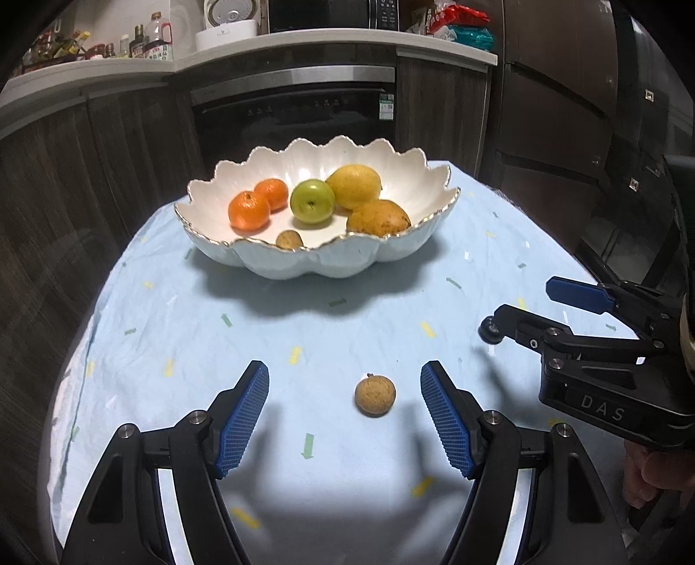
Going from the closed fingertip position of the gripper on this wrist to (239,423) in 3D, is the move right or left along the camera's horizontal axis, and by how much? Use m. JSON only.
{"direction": "left", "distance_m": 0.036}

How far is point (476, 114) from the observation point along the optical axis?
653 millimetres

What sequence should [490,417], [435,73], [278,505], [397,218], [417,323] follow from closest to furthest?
[490,417] → [278,505] → [417,323] → [397,218] → [435,73]

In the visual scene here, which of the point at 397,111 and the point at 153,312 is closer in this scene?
the point at 153,312

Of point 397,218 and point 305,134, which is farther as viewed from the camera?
point 305,134

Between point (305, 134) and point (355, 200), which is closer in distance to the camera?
point (355, 200)

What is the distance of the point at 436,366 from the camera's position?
10.7 cm

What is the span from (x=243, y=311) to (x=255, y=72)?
27.58 inches

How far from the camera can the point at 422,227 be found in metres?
0.173

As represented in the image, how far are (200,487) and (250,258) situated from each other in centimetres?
14.3

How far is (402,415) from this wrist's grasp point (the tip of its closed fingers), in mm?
49

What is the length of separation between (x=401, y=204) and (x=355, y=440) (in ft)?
0.849

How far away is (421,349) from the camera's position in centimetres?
17.4

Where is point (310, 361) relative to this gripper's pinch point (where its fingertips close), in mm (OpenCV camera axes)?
(-22, 9, 40)

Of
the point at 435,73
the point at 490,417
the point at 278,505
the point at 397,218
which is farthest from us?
the point at 435,73

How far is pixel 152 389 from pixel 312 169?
0.339m

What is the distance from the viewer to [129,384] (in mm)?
145

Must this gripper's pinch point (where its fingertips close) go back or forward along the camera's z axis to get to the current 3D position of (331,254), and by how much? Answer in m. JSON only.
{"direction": "forward", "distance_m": 0.033}

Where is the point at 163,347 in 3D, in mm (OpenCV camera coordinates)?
(-143, 42, 173)

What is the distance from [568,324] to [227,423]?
258 millimetres

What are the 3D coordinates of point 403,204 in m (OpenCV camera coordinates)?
(0.069, -0.107, 0.297)

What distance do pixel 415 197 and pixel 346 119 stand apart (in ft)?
1.778

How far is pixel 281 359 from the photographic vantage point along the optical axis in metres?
0.172

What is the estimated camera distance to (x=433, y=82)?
22.81 inches

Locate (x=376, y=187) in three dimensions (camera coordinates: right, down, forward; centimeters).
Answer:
(3.4, -11.7, 27.2)

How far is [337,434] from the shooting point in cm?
13.4

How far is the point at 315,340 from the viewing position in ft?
0.603
